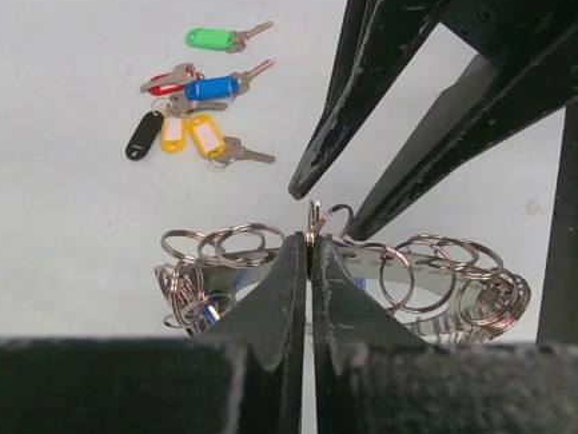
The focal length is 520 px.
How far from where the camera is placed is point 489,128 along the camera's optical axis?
130 mm

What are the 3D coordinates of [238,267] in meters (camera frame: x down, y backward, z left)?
(0.016, -0.169, 0.016)

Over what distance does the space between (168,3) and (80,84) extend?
123 mm

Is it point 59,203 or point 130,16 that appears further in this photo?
point 130,16

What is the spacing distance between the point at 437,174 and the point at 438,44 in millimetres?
374

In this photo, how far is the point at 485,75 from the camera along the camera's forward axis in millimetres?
131

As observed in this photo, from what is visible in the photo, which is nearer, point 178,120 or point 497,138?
point 497,138

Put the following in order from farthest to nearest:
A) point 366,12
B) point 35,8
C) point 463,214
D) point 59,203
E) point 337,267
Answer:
point 35,8 > point 59,203 > point 463,214 > point 366,12 > point 337,267

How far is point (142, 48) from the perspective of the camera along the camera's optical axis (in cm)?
50.1

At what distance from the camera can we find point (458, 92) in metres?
0.140

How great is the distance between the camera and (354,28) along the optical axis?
0.168 metres

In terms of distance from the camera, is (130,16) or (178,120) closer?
(178,120)

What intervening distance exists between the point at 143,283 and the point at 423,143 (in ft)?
1.004

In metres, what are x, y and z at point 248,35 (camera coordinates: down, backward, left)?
(-0.175, -0.494, 0.038)

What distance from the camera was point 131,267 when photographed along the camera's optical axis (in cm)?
41.0

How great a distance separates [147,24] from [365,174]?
27.1cm

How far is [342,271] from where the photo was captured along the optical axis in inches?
4.62

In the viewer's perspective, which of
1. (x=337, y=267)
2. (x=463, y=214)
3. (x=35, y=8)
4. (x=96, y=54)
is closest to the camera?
(x=337, y=267)

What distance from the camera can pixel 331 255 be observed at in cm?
12.9

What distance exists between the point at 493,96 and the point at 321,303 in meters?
0.069

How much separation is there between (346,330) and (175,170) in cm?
37.7

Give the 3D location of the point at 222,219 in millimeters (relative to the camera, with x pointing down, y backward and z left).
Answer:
(2, -419, 52)

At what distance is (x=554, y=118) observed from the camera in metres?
0.432
